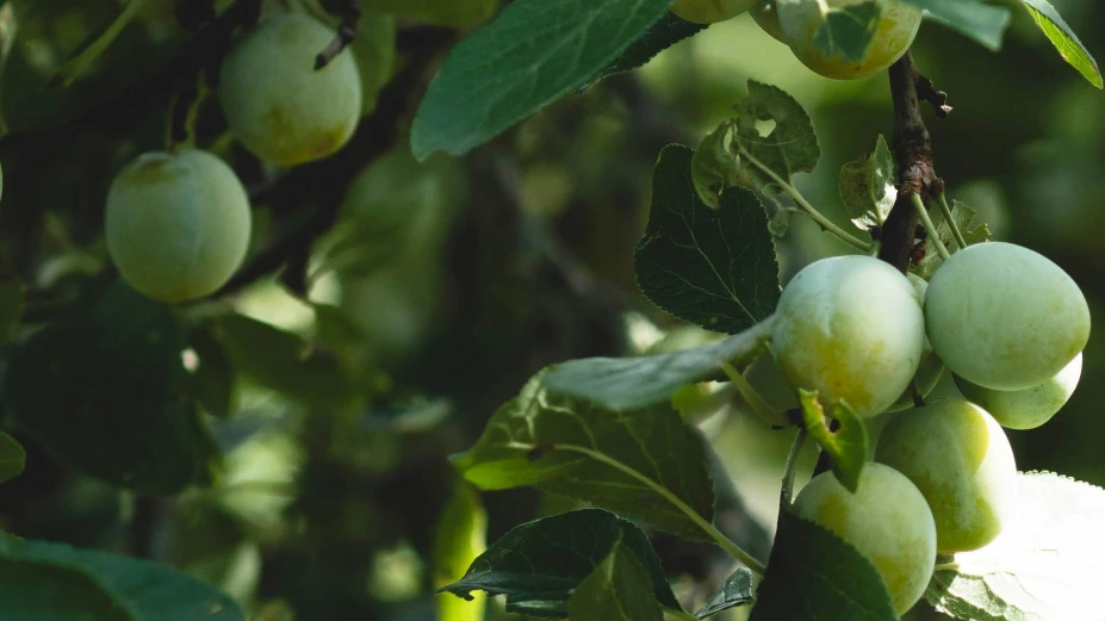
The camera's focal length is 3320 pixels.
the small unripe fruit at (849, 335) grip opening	2.4 cm
